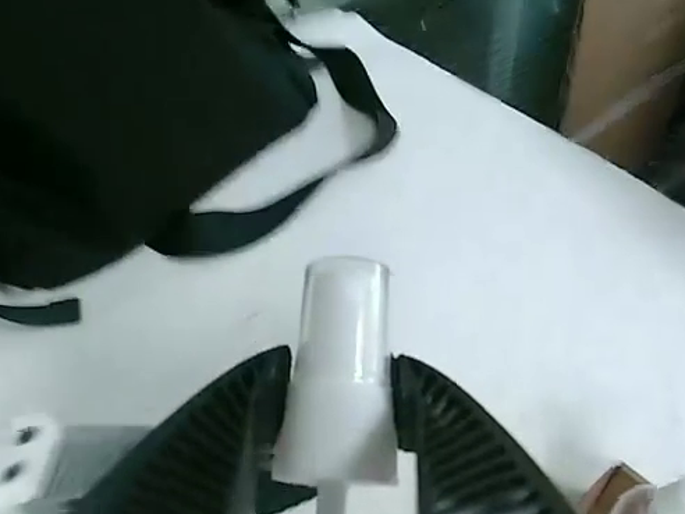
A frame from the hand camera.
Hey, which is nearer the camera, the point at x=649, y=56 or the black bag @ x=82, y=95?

black bag @ x=82, y=95

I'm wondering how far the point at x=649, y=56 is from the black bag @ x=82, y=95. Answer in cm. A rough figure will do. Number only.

113

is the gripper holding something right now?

yes, there's an object pinched between its two jaws.

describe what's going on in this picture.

two black ridged gripper jaws are holding a small whitish piece with a clear cap, over a white surface. a black bag-like item with loose straps lies at the upper left, and there's a dark greenish area and something brown beyond the edge of the surface. bits of other objects poke in at the bottom corners.

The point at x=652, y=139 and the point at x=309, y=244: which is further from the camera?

point at x=652, y=139

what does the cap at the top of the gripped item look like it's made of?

clear plastic

